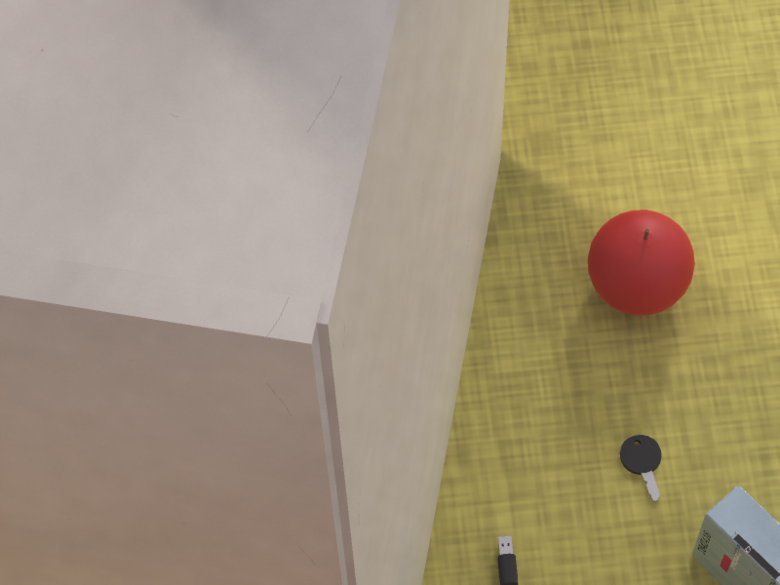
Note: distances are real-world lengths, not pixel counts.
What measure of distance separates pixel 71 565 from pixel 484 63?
383mm

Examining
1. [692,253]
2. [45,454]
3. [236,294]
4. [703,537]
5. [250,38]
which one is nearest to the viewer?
[236,294]

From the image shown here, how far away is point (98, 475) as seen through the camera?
2.339 ft

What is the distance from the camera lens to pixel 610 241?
4.057 feet

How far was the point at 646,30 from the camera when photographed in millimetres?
1382

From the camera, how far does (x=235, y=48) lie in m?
0.633

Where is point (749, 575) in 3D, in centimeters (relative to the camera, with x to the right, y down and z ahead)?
(21.1, 16.6, 114.2)

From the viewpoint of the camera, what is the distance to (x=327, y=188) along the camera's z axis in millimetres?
607

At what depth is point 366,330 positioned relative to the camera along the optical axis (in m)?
0.687

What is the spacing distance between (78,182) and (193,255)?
46 millimetres

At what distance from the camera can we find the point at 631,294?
123.3 cm

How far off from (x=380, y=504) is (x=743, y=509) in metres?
0.362

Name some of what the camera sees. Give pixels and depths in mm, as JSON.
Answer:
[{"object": "key", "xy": [643, 460], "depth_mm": 1225}]

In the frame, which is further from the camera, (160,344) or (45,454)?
(45,454)

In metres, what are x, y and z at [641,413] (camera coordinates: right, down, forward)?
(0.160, 0.078, 1.243)

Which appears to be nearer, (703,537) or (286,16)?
(286,16)

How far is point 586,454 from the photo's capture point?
123.1cm

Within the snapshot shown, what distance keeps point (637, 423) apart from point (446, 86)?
448mm
